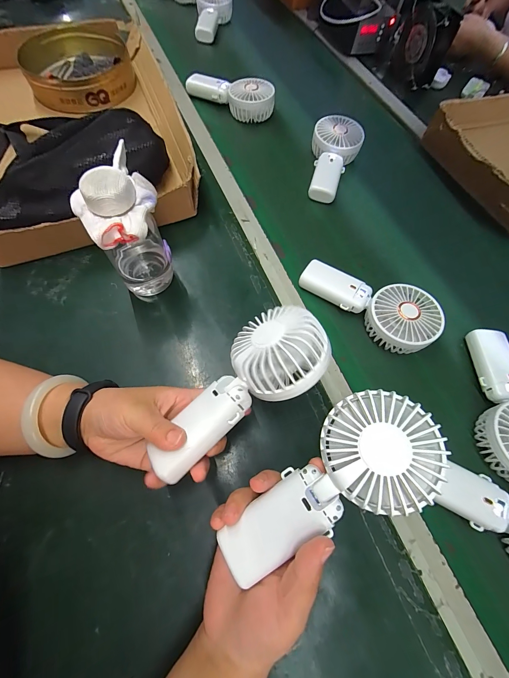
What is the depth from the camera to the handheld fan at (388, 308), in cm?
38.6
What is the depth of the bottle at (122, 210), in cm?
31.6
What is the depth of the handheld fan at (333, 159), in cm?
50.9
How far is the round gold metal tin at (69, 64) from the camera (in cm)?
53.0
